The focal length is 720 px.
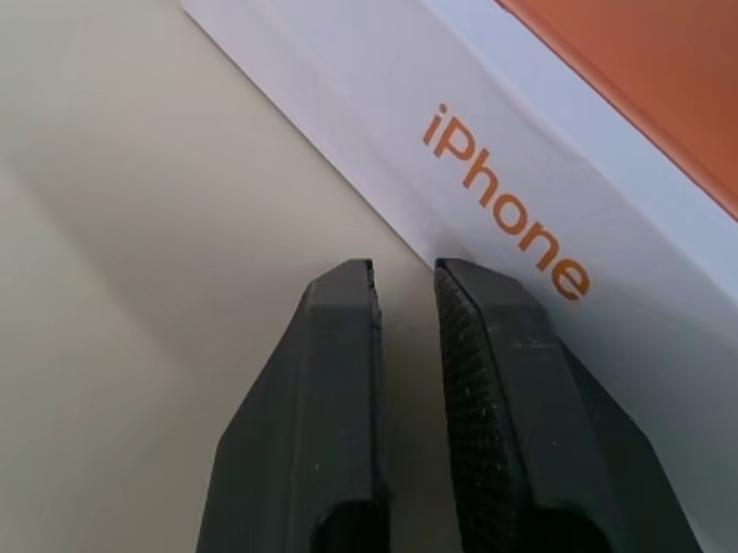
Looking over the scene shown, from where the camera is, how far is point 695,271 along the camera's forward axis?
0.073 m

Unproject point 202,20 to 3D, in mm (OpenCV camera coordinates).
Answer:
(-32, -49, 133)

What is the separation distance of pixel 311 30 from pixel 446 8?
2.8cm

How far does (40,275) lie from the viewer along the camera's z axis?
101mm

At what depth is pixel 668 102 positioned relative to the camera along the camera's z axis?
0.280 ft

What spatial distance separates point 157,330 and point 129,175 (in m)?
0.029

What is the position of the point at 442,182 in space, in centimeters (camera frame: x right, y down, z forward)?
(1.0, -1.3, 9.7)

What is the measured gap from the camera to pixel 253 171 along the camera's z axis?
0.119m

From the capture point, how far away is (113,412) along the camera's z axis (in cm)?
9.2

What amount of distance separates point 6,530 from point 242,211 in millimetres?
55

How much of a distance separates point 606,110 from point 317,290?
0.039m

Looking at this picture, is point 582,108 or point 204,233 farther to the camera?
point 204,233

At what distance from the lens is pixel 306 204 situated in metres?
0.117

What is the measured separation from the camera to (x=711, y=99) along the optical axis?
0.089 metres

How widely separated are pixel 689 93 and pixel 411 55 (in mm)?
35

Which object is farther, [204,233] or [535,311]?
[204,233]

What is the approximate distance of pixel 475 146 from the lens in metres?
0.089

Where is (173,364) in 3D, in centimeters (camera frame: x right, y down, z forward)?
(-2.6, 1.2, 9.7)

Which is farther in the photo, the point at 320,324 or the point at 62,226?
the point at 62,226

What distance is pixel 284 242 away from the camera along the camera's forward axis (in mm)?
112

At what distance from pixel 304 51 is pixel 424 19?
29 mm
